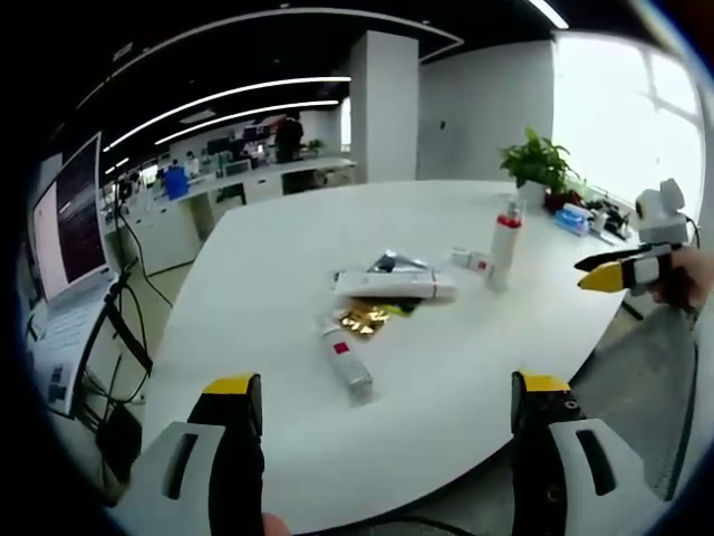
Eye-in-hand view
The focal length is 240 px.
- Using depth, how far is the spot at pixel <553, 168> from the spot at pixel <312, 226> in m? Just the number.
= 1.02
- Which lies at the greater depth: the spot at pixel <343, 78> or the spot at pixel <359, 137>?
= spot at pixel <343, 78>
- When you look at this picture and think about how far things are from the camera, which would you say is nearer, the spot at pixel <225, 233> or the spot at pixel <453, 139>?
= spot at pixel <225, 233>
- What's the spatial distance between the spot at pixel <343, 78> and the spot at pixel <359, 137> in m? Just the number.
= 2.63
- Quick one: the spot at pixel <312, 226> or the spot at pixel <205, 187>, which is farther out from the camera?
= spot at pixel <205, 187>
